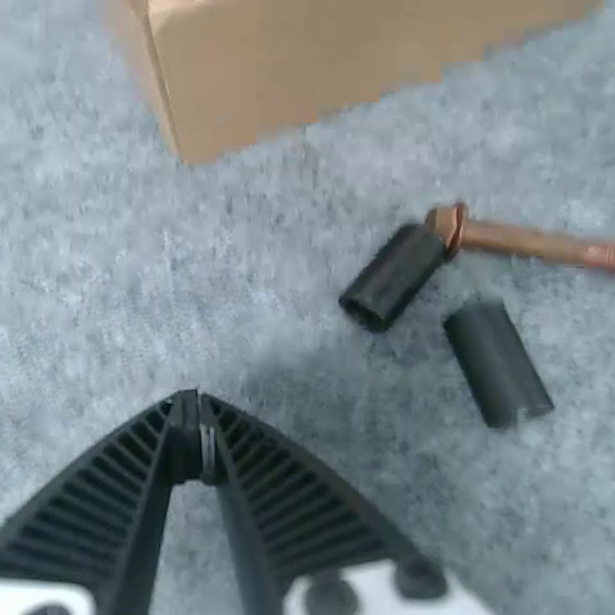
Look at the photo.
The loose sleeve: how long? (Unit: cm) roughly 3.5cm
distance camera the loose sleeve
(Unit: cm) roughly 16.0cm
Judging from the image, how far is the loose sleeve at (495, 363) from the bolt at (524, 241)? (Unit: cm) roughly 4.6cm
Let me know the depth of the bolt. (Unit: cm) roughly 18.2cm
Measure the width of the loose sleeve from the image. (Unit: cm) roughly 1.7cm
